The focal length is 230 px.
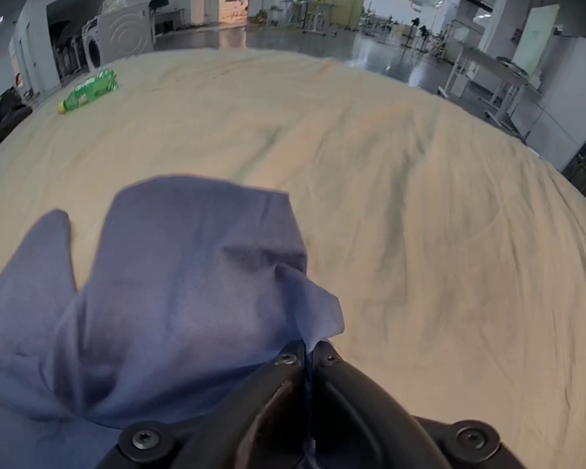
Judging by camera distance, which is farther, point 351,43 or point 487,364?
point 351,43

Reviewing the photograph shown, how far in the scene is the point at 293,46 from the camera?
2.694 m

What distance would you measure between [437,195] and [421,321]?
131mm

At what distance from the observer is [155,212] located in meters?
0.153

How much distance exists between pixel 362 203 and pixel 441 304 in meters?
0.097

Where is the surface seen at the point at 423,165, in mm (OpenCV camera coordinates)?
(140, -78, 220)

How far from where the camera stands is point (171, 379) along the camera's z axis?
9.6 cm

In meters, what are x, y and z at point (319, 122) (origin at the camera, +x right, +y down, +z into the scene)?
(0.030, -0.131, 0.249)

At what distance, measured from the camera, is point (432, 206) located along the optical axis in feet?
0.606

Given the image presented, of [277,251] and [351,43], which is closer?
[277,251]

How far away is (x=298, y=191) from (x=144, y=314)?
0.138 meters

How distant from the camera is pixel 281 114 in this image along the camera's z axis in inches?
9.97

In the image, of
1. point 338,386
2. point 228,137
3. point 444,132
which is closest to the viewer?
point 338,386

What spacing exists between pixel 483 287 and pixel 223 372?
19.4 centimetres

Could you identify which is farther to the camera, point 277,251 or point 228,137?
point 228,137

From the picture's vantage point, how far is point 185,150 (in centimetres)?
20.5

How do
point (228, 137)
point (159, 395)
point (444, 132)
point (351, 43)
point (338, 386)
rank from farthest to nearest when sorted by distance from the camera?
1. point (351, 43)
2. point (444, 132)
3. point (228, 137)
4. point (159, 395)
5. point (338, 386)

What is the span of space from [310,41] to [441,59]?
11.547 feet

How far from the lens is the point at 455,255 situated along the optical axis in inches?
6.11

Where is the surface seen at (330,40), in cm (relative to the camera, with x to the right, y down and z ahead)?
(59.4, -355.6, 324.7)

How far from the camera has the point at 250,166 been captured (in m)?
0.194

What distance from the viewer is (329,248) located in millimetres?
152

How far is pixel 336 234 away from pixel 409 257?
0.056 metres
